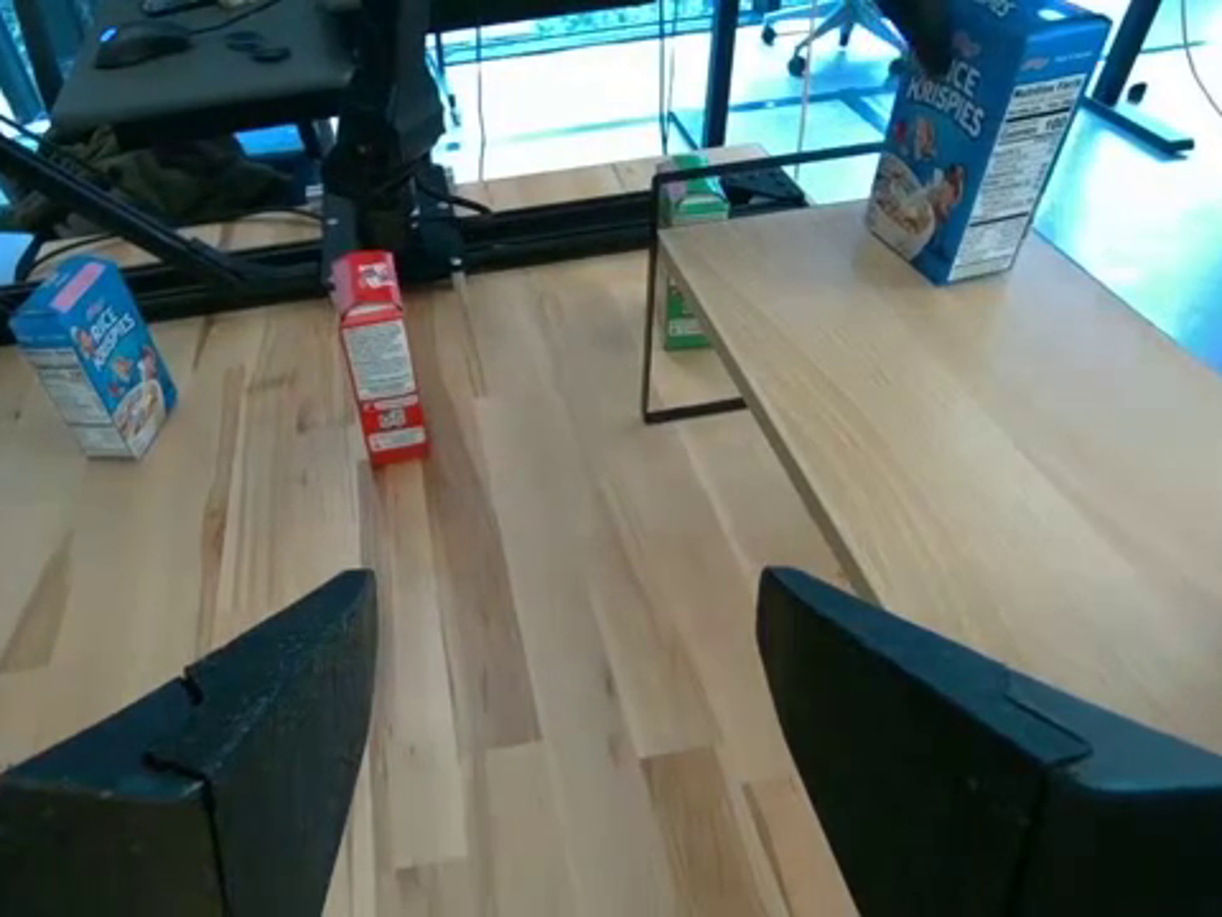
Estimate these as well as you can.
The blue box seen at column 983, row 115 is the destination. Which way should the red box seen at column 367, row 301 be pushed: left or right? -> right
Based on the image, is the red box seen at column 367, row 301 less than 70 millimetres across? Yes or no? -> yes
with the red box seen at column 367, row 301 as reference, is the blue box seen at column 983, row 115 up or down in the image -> up
